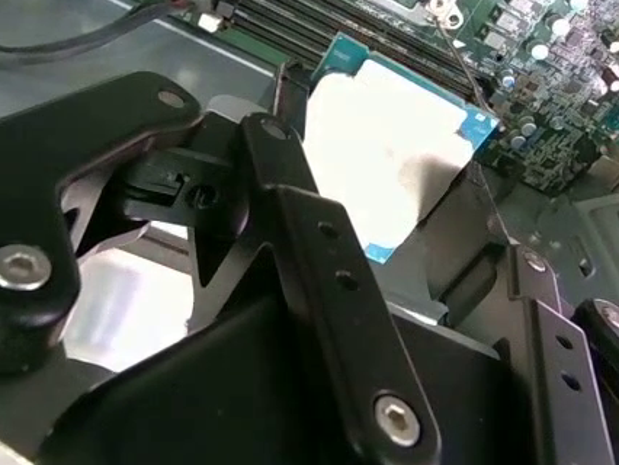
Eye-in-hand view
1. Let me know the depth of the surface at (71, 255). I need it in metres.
0.073 m.
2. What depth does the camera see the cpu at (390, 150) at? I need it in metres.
0.145 m.
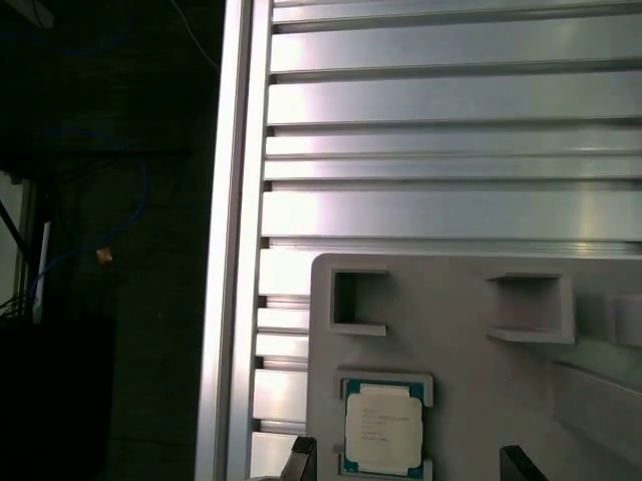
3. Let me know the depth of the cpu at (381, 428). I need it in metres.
0.239 m.
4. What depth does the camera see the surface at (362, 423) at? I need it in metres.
0.239 m.
